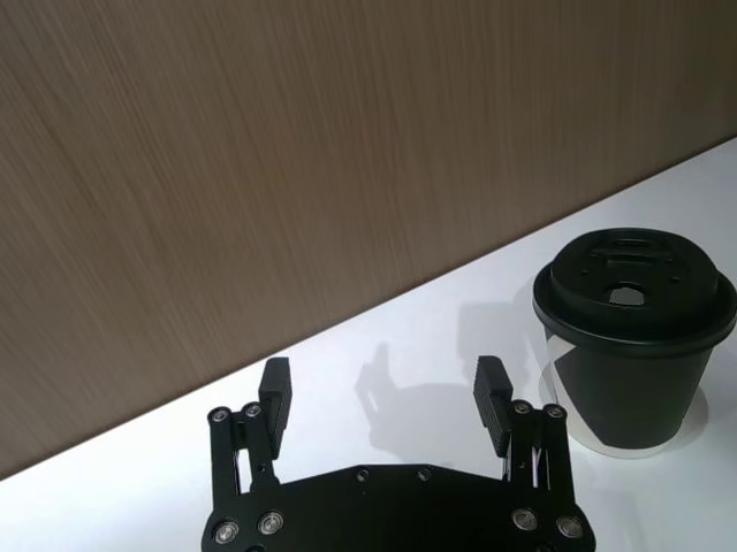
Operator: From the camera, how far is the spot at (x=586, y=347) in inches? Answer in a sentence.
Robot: Looking through the camera, the spot at (x=586, y=347) is about 8.1 inches away.
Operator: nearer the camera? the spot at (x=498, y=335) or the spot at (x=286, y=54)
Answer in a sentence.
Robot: Of the spot at (x=286, y=54) and the spot at (x=498, y=335), the one nearer the lens is the spot at (x=286, y=54).
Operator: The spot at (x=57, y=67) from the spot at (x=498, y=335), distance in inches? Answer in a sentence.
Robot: The spot at (x=57, y=67) and the spot at (x=498, y=335) are 13.4 inches apart.
